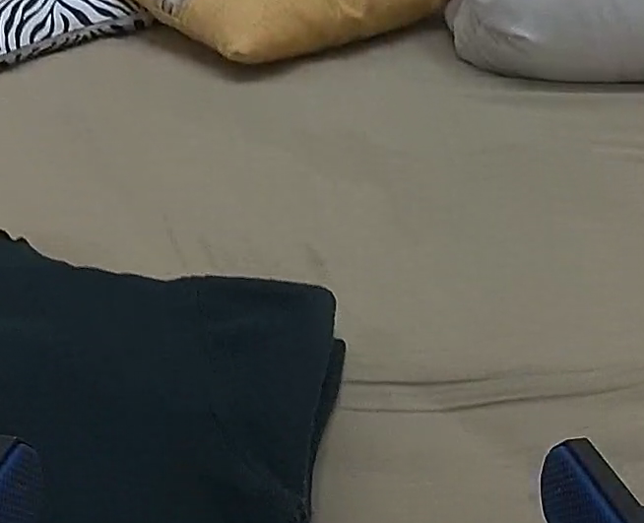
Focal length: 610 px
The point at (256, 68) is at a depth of 70 cm.
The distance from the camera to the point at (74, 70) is 74 cm.
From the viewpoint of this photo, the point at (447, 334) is 36 cm away.
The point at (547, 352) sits 35 cm from the camera.
